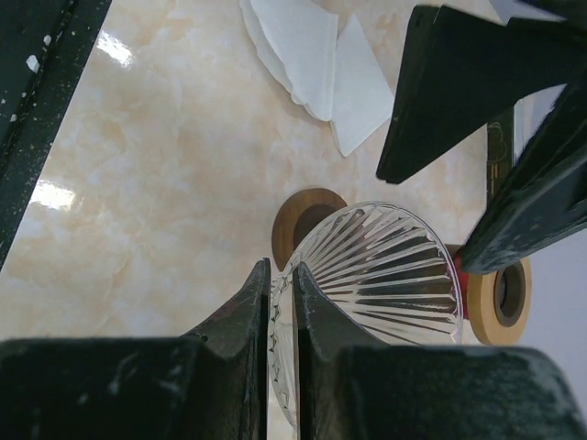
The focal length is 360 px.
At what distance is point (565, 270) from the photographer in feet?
1.975

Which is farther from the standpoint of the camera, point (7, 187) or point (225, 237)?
point (225, 237)

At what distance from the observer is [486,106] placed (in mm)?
163

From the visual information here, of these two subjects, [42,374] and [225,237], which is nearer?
[42,374]

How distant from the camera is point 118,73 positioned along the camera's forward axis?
0.248 m

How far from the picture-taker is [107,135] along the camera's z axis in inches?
9.63

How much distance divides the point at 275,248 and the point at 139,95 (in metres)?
0.163

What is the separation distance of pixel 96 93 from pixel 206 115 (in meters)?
0.080

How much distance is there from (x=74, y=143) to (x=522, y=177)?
9.81 inches

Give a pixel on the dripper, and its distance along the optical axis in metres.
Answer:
(385, 266), 0.158 metres

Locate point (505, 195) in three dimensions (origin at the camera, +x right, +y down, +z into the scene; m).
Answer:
(0.063, -0.008, 0.106)

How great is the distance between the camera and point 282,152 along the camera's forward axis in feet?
1.098

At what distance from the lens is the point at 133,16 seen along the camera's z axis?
25.4 cm

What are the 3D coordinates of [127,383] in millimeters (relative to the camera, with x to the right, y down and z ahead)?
(-14, 14, 31)

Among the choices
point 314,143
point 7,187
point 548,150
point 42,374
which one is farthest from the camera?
point 314,143

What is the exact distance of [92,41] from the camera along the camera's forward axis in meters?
0.238

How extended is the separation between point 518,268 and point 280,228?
0.703ft

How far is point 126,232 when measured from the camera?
0.252m
